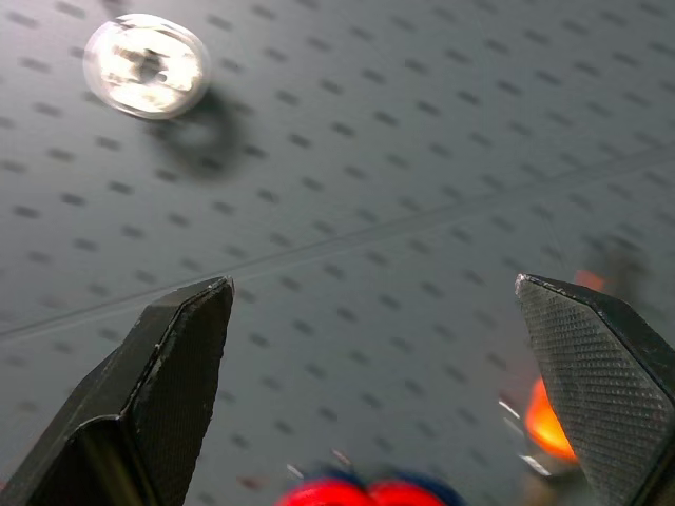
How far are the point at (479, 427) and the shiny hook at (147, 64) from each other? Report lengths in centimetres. 26.9 cm
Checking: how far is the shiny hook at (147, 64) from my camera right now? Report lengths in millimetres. 217 mm
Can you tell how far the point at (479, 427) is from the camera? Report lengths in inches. 9.2 in
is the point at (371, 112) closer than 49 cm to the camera yes
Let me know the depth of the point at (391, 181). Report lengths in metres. 0.233 m
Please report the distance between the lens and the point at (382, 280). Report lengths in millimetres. 230 mm
